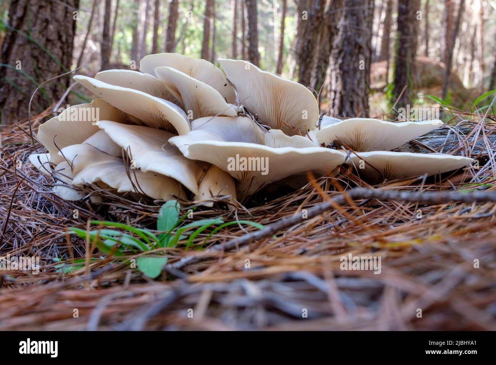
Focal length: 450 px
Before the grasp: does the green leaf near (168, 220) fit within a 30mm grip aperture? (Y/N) Y.
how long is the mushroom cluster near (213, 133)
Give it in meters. Around 0.319m, longest side.
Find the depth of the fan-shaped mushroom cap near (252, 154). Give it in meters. I'd say 0.295m.
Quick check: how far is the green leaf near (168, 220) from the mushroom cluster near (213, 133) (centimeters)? It comes to 7.4cm.
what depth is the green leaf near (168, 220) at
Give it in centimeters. It's about 28.6cm away.
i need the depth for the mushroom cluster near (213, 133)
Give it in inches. Roughly 12.7in.
